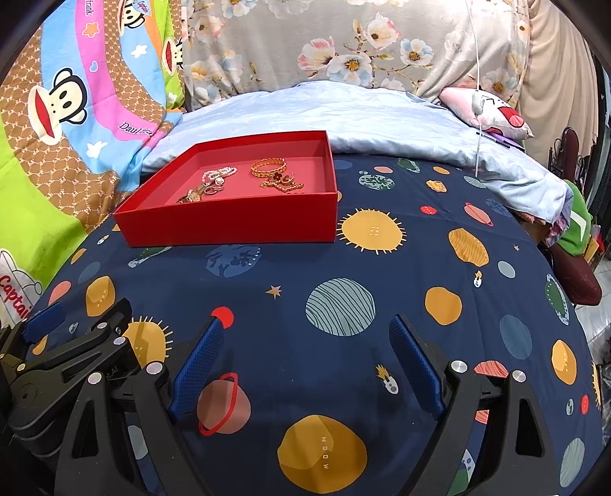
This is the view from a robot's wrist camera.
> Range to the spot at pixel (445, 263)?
Approx. 7.5 inches.
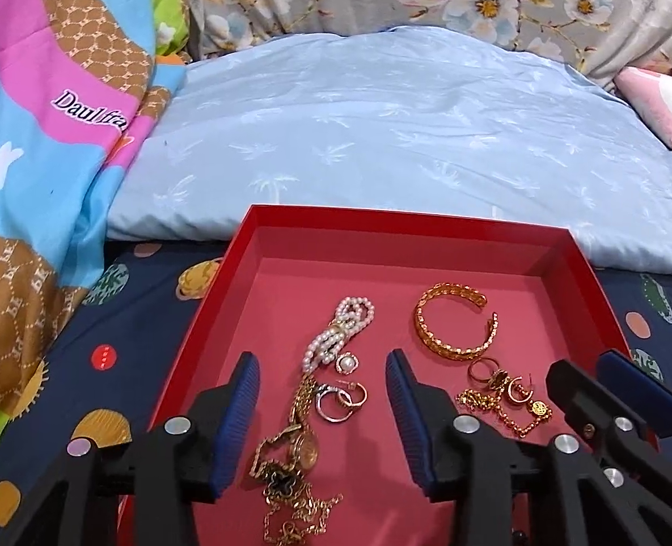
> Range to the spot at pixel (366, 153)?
Approx. 12.5 inches.
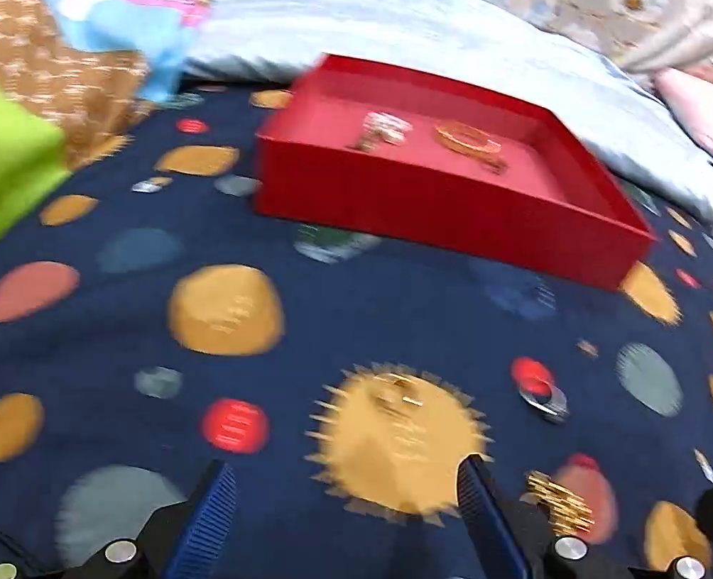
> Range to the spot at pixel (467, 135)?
Approx. 15.6 inches.
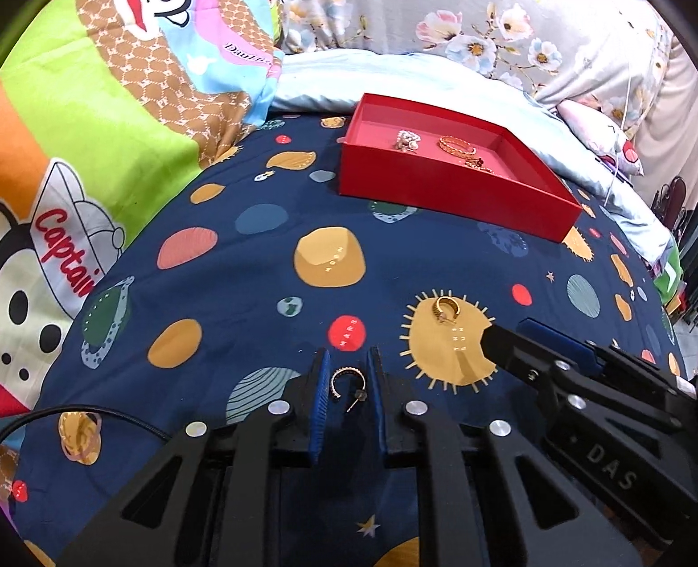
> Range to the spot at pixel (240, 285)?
Approx. 6.2 inches.
